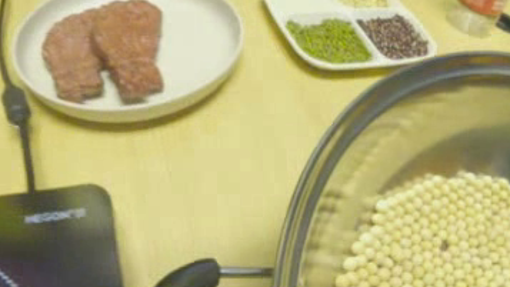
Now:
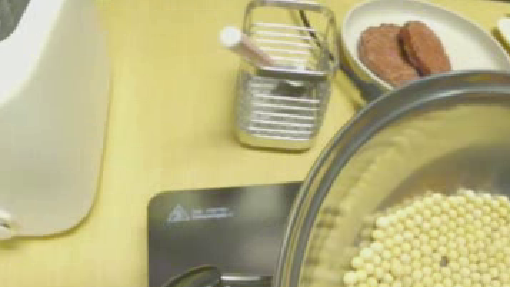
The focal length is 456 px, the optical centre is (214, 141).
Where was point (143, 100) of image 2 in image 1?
out of view
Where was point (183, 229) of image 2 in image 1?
out of view
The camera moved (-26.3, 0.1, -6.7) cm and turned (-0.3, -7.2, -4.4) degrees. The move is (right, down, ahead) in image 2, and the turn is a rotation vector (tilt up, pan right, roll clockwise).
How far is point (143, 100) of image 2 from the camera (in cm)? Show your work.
In image 1: out of view, so can't triangulate
Depth ≈ 44.3 cm
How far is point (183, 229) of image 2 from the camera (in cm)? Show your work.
In image 1: out of view, so can't triangulate
Depth ≈ 29.6 cm
